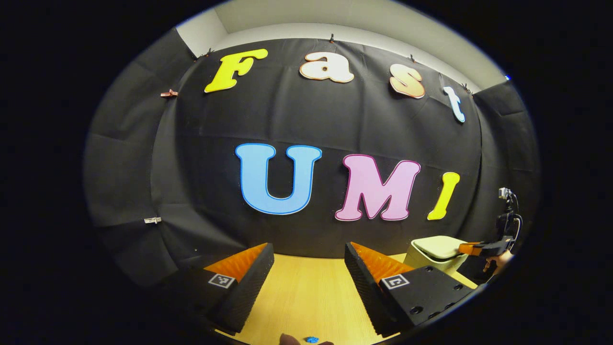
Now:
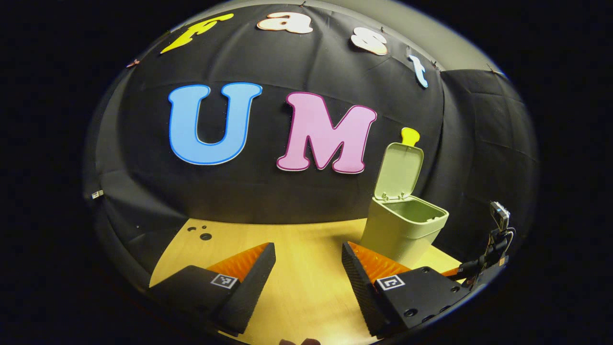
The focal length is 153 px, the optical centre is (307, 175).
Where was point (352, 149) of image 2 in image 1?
[398, 200]
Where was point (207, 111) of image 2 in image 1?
[274, 169]
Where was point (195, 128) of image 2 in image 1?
[266, 184]
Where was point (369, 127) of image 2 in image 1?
[414, 179]
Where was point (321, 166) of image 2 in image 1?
[371, 216]
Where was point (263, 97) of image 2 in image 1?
[322, 159]
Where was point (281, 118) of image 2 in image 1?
[338, 178]
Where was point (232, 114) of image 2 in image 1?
[298, 175]
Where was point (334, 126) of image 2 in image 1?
[383, 183]
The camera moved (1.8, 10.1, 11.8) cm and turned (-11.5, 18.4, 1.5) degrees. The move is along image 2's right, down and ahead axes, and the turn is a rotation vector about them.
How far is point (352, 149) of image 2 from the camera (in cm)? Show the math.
In image 1: (398, 200)
Lens distortion: too large to triangulate
Estimated depth ≈ 56.0 cm
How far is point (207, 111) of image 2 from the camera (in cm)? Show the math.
In image 1: (274, 169)
Lens distortion: too large to triangulate
Estimated depth ≈ 35.8 cm
